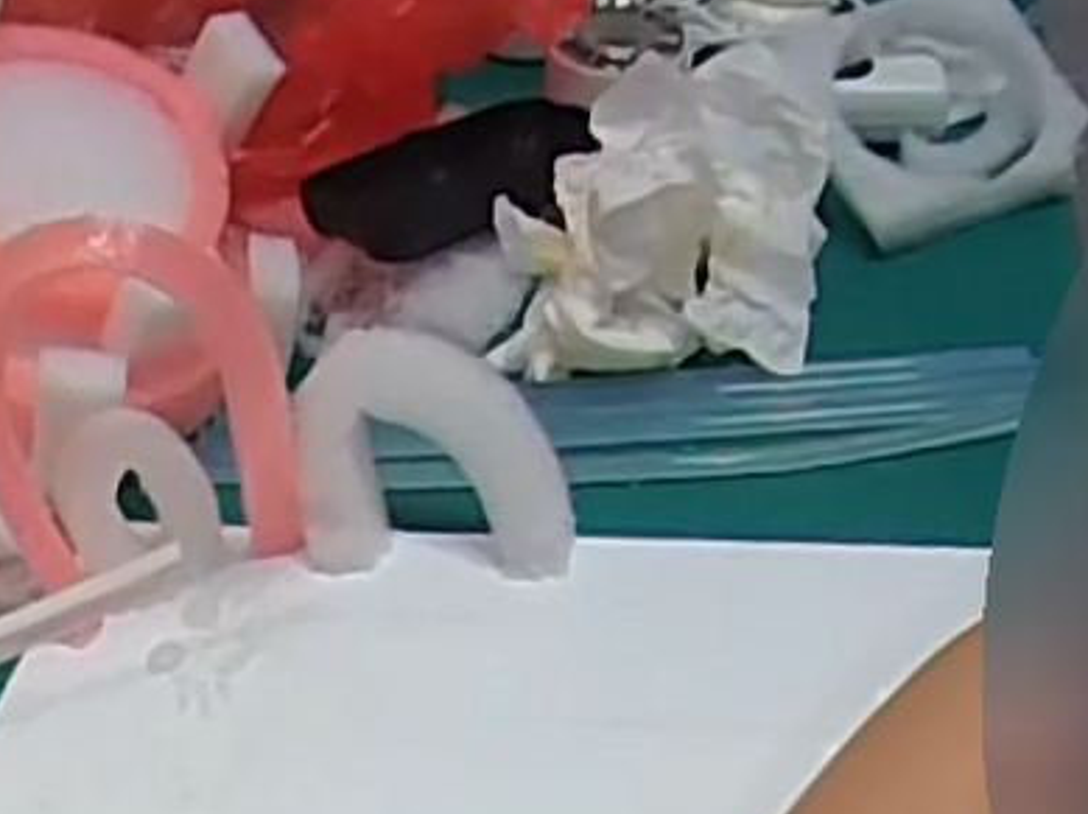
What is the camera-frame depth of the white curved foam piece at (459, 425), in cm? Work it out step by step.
Edge pixels: (299, 488), (568, 488)
Actual span across the line of sight ≈ 7.6 cm
Span in pixels = 568 − 299 = 269 px
Focal length ≈ 1750 px
Distance = focal length × actual span / span in pixels = 1750 × 7.6 / 269 = 49.4 cm
